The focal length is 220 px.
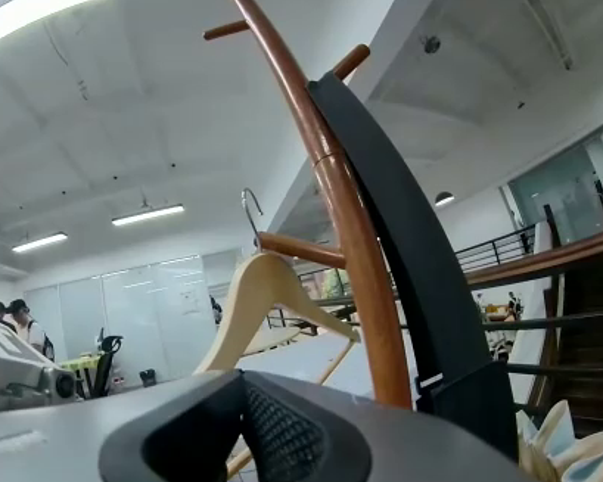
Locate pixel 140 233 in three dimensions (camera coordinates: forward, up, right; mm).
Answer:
(3776, 216, -3225)

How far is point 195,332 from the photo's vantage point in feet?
11.206

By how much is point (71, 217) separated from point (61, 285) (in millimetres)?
1449

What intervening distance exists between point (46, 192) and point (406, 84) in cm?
602.0

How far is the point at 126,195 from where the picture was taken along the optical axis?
3.336 metres

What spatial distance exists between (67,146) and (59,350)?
3779 millimetres

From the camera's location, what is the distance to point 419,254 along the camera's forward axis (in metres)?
0.148

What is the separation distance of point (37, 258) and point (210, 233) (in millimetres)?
4126

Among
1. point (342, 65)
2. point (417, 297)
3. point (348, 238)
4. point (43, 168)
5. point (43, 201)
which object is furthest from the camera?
point (43, 201)

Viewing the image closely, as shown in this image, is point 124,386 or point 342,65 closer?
point 342,65

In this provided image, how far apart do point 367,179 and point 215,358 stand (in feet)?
0.547

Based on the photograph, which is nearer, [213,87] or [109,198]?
[213,87]

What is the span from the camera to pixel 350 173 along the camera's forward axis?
19.1 centimetres

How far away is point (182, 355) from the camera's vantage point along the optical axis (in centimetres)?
321.4

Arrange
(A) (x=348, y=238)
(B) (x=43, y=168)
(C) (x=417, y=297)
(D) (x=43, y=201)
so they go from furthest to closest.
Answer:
(D) (x=43, y=201), (B) (x=43, y=168), (A) (x=348, y=238), (C) (x=417, y=297)

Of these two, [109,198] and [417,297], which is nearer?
[417,297]

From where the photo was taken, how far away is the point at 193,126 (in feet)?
9.018

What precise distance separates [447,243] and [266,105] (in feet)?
9.385

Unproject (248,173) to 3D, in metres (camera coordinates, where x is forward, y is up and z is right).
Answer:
(3.727, 1.186, -0.877)

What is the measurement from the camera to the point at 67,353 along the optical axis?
237.8 centimetres

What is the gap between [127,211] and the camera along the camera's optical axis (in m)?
3.731

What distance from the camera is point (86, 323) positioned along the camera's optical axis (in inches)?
107.13

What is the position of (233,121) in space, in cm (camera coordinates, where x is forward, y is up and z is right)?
(296.8, 175.9, -90.4)
